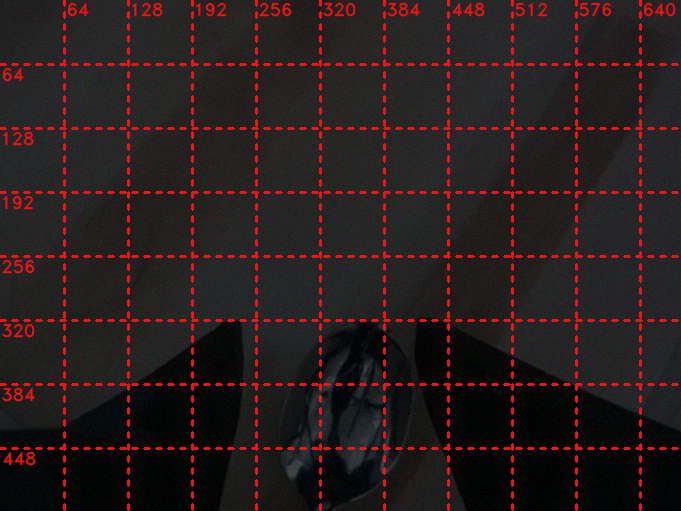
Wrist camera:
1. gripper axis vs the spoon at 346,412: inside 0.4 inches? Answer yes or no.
No.
